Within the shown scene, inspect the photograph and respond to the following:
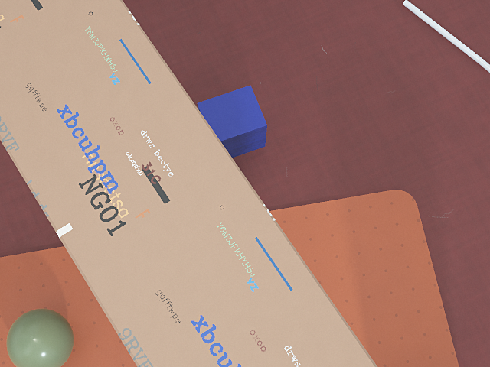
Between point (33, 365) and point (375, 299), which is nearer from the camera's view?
point (33, 365)

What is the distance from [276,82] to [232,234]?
12.93 inches

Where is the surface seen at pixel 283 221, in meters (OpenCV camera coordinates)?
(0.026, 0.025, 0.503)

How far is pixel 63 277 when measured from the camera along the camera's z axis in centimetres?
49.0

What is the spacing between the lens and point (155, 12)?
1.814 feet

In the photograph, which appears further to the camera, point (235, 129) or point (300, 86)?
point (300, 86)

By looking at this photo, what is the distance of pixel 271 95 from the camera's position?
534mm

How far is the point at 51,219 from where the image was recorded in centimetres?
22.2

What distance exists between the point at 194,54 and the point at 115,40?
1.006 ft

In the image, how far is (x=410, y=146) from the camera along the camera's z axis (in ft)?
1.716

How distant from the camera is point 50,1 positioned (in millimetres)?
244

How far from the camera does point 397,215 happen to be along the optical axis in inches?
19.89

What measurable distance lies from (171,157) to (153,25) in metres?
0.342

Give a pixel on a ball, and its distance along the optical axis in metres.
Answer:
(40, 339), 0.440 metres

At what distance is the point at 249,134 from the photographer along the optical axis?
488 mm

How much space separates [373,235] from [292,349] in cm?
29.9

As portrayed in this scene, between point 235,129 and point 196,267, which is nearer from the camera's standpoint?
point 196,267

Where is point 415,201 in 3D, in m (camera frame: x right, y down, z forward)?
(0.115, 0.012, 0.508)
